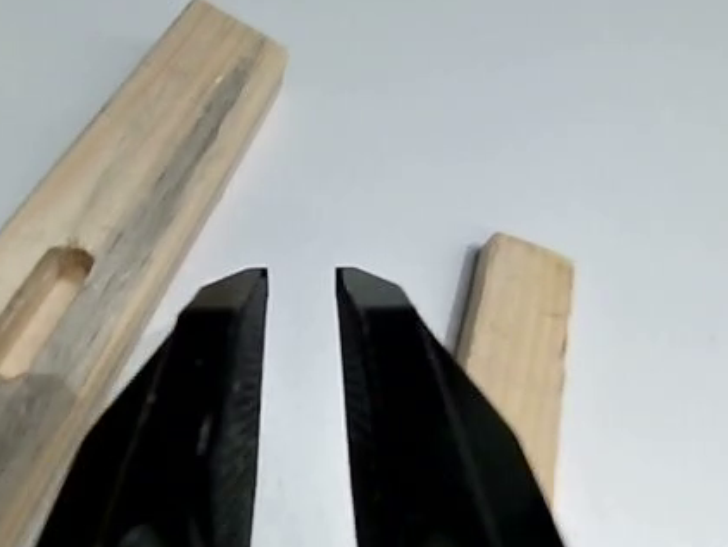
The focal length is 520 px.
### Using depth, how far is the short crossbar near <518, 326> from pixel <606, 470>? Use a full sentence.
The Euclidean distance from the short crossbar near <518, 326> to pixel <606, 470> measures 0.039 m.

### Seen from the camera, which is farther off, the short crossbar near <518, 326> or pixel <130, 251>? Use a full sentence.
Of the short crossbar near <518, 326> and pixel <130, 251>, the one with the larger depth is the short crossbar near <518, 326>.

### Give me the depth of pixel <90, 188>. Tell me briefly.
The distance from the camera to pixel <90, 188> is 0.120 m.

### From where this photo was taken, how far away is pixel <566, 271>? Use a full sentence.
The estimated depth of pixel <566, 271> from the camera is 0.150 m.

